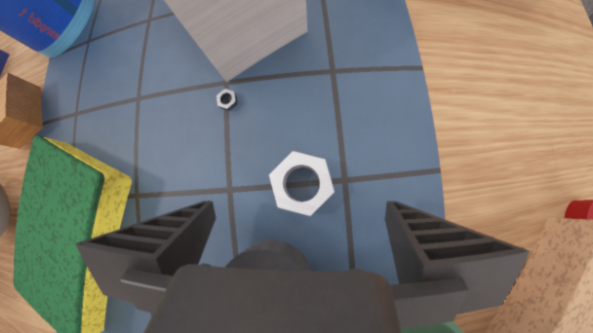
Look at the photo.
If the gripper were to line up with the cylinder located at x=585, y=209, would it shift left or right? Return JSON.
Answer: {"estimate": "right"}
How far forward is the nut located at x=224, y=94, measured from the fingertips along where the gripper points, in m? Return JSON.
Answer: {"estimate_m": 0.046}
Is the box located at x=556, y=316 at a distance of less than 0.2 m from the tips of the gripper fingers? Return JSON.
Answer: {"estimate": true}
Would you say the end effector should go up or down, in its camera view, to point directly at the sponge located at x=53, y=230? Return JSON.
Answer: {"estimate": "down"}
